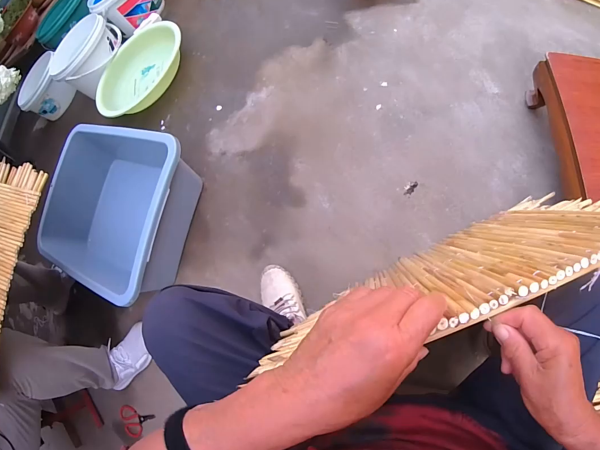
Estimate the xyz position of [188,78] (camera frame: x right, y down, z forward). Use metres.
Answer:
(-0.386, -0.471, 1.030)

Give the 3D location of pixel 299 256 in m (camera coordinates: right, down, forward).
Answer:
(-0.002, 0.072, 0.806)

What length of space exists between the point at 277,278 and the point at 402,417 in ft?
1.577

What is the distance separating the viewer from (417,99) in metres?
0.786

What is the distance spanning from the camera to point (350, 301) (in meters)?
0.239

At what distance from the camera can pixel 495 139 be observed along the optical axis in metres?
0.715

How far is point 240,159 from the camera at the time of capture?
0.896m

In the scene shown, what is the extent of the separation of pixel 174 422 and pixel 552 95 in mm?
795

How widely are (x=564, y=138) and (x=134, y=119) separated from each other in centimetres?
122.1

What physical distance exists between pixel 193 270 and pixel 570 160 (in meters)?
0.901

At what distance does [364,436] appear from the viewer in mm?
310

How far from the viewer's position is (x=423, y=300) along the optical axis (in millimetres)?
218

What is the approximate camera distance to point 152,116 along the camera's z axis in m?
1.031

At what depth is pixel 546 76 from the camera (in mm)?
546

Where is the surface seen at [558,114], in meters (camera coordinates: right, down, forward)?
(0.489, -0.237, 0.525)

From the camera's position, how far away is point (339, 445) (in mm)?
311
